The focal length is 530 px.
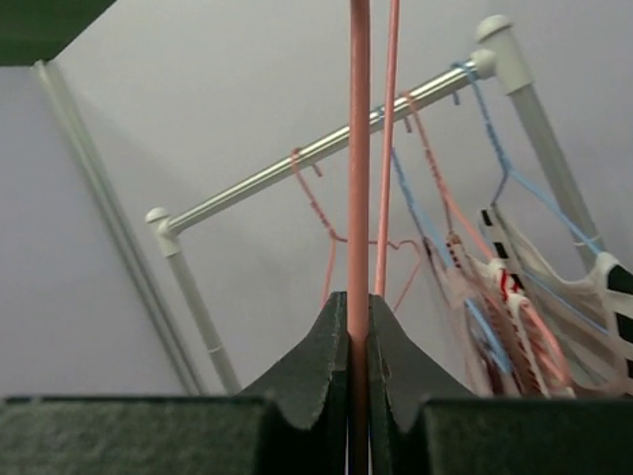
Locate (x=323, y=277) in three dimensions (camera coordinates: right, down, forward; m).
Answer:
(0.012, 0.063, 0.846)

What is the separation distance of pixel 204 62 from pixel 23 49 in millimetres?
1963

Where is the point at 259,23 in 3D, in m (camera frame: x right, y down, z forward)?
(-0.083, -0.317, 0.791)

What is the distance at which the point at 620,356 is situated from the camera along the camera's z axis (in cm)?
34.6

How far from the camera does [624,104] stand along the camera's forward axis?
565mm

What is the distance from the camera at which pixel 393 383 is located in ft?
0.277

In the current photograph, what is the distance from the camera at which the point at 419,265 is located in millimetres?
748

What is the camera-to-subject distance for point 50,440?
1.32 inches

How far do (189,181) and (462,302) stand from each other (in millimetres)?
698

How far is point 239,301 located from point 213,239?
0.119 m

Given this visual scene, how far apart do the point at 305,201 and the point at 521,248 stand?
0.390 metres

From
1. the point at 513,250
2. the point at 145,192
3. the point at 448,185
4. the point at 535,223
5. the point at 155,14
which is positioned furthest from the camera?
the point at 145,192

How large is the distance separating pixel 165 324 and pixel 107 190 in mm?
282

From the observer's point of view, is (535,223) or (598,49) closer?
(598,49)

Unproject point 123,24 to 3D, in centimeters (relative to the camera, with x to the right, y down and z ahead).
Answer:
(-33.1, -36.6, 93.7)

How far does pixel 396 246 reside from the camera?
2.478 feet

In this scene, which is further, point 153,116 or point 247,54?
point 153,116

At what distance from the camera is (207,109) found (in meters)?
0.887

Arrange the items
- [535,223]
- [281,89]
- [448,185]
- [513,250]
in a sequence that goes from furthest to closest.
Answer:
[281,89] > [448,185] > [535,223] > [513,250]

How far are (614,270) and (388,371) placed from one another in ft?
0.944

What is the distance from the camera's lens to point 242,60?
0.825m

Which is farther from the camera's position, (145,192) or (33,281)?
(145,192)

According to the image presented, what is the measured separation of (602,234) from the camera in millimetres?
611
